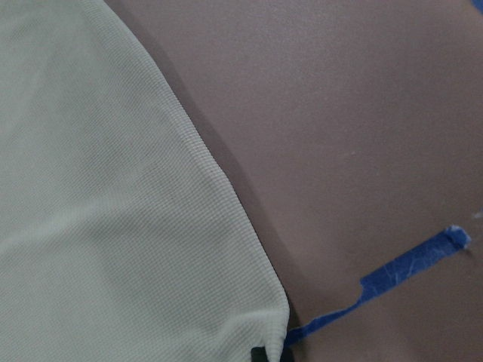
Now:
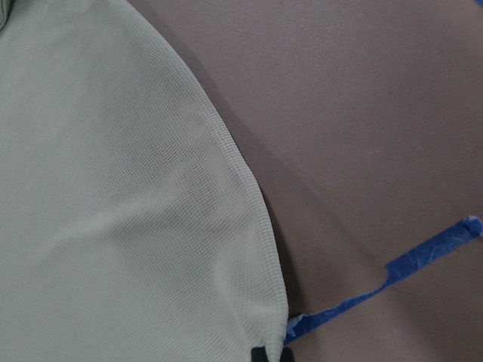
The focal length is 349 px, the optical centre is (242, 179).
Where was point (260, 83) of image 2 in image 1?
[229, 77]
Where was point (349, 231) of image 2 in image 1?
[320, 240]
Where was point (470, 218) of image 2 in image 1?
[453, 228]
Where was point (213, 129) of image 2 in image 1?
[177, 126]
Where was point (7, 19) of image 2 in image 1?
out of view
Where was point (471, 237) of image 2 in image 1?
[454, 249]
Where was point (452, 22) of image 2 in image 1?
[435, 13]
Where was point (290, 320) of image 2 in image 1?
hidden
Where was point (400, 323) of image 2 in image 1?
[375, 345]
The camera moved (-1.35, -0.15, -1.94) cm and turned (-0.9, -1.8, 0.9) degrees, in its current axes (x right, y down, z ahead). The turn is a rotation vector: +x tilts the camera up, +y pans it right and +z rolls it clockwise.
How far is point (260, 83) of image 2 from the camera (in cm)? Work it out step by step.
Match in image 1: (229, 77)
Lens distortion: small
With the camera's turn undone = (229, 77) rotated by (0.9, 1.8, -0.9) degrees = (238, 71)
Parallax in x = 238 - 260 = -22 px
Pixels from centre = 238 - 242 = -4 px
Depth = (focal length * move right - pixels from centre * move ahead) / parallax = (349 * (-1.35) - (-4) * (-1.94)) / (-22) = (-471.15 - 7.76) / (-22) = -478.91 / (-22) = 21.8 cm
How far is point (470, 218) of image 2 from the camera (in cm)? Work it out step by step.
Match in image 1: (453, 228)
Lens distortion: small
With the camera's turn undone = (453, 228) rotated by (0.9, 1.8, -0.9) degrees = (469, 220)
Parallax in y = 220 - 218 = 2 px, too small to triangulate
Depth by eye: about 16.9 cm
